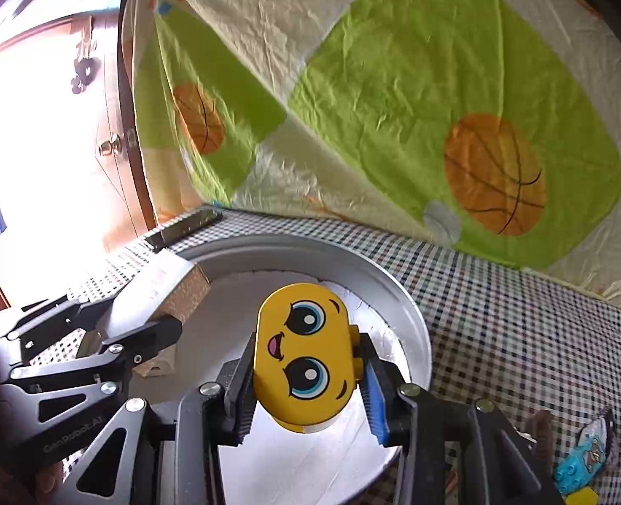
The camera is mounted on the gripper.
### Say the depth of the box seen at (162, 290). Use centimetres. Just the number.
13.5

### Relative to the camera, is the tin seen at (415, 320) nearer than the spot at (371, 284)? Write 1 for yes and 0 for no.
1

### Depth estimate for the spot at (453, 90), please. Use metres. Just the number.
0.228

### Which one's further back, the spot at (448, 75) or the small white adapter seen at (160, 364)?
spot at (448, 75)

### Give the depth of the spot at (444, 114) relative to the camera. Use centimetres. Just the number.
25.2

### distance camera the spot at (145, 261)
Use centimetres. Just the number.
36.7

